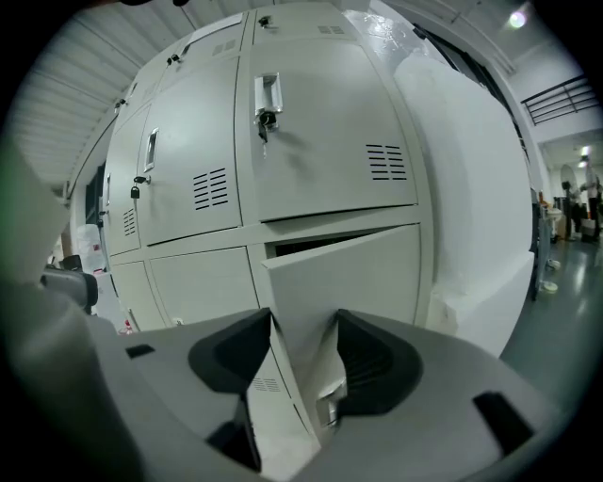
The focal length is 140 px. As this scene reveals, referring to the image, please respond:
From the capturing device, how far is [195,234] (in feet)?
0.718

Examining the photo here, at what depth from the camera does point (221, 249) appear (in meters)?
0.218

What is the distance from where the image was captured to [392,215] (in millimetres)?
201

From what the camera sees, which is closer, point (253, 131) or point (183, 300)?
point (253, 131)

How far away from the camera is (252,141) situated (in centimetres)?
18.3

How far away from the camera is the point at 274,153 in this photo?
184mm

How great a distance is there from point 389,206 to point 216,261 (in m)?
0.297

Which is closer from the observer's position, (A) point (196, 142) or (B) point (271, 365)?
(A) point (196, 142)

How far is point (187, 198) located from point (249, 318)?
9.93 inches

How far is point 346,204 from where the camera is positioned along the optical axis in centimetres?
19.5

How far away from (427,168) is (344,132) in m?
0.172

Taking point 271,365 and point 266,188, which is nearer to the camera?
point 266,188

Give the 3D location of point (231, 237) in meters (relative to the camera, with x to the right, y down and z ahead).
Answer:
(-0.114, -0.007, 0.215)

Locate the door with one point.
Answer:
(358, 283)

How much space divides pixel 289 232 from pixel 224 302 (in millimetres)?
176

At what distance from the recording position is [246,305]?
0.750ft

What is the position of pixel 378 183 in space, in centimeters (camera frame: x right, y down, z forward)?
(11.5, -8.9, 19.2)

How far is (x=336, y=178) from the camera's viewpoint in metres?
0.190
